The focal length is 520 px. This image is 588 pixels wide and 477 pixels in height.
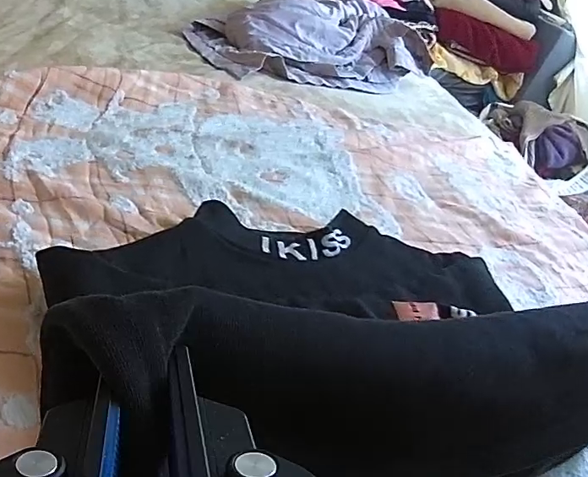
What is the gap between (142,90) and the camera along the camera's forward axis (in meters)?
0.557

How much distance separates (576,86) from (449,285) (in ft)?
6.120

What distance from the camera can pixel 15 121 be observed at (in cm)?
42.9

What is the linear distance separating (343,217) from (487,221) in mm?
254

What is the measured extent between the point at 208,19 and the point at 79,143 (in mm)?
529

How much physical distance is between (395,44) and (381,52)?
34 mm

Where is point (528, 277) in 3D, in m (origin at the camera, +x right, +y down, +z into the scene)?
(0.268, 0.041, 0.544)

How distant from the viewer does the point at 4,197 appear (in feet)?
1.115

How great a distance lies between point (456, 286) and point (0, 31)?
2.265 feet

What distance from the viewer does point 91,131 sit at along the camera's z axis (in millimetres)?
462

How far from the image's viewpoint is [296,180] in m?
0.520

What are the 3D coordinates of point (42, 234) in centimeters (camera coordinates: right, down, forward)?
(-16.8, -0.3, 32.1)

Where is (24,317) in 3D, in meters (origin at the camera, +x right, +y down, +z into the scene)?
(-0.152, 0.046, 0.266)

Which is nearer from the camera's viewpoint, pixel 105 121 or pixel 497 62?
pixel 105 121

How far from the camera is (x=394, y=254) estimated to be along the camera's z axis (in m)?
0.449

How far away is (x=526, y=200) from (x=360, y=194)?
34.9cm

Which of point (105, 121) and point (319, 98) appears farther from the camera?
point (319, 98)

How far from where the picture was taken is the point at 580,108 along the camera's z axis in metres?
1.828

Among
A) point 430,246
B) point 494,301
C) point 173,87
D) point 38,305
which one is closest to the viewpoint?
point 38,305

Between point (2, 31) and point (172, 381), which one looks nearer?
point (172, 381)

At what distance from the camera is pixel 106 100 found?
514 mm

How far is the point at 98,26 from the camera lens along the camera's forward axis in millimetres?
760

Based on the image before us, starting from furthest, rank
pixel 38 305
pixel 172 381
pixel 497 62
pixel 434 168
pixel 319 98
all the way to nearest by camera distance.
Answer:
pixel 497 62, pixel 319 98, pixel 434 168, pixel 38 305, pixel 172 381
